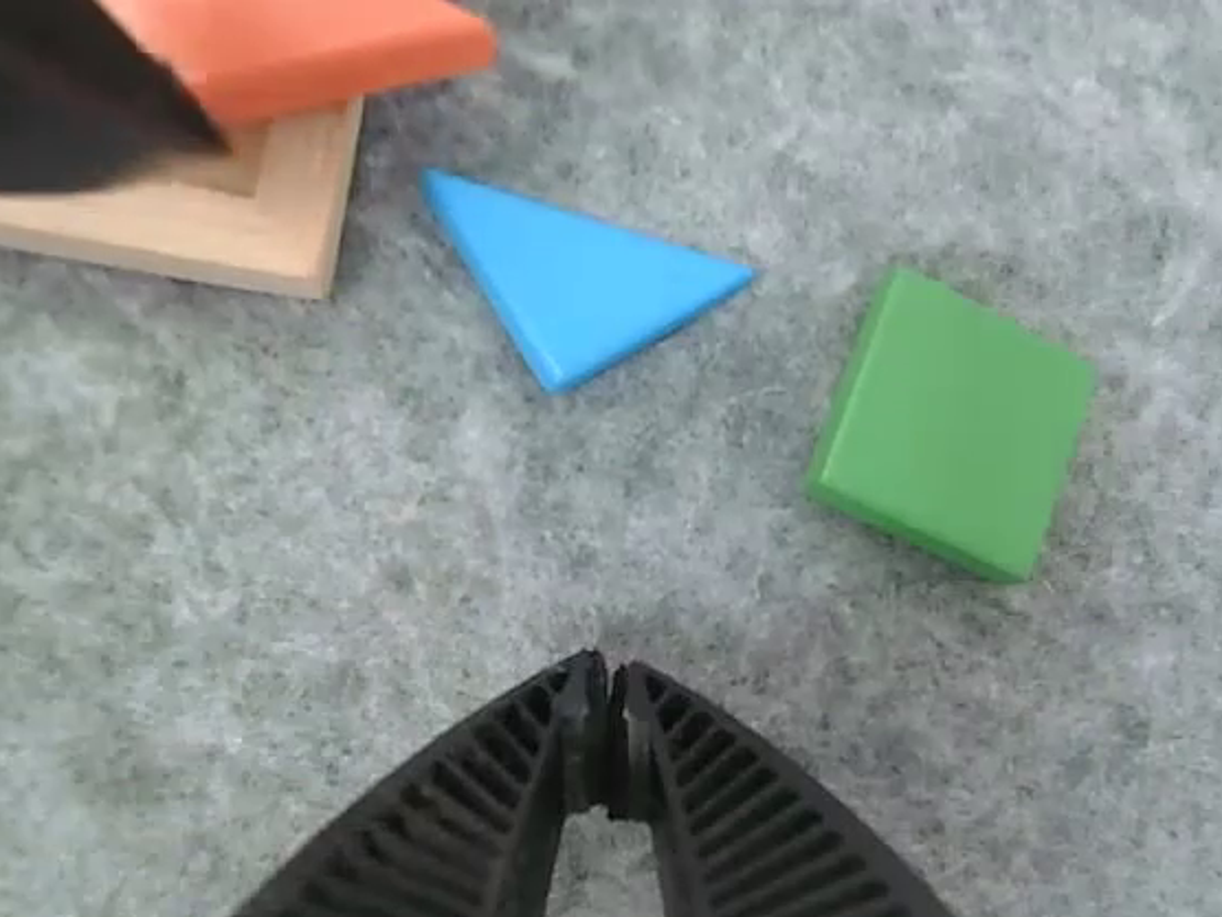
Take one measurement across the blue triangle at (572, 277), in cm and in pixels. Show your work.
True span ≈ 2.4 cm
Endpoints: (540, 381), (591, 217)
Apparent span = √((591 - 540)² + (381 - 217)²) = 172 px
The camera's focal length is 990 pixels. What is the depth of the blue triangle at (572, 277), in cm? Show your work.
Distance = focal length × true span / apparent span = 990 × 2.4 / 172 = 13.8 cm
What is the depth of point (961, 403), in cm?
14.3
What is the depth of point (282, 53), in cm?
11.7
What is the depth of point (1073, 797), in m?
0.150
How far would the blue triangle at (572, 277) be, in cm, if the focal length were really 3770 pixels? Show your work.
Distance = focal length × true span / apparent span = 3770 × 2.4 / 172 = 52.6 cm
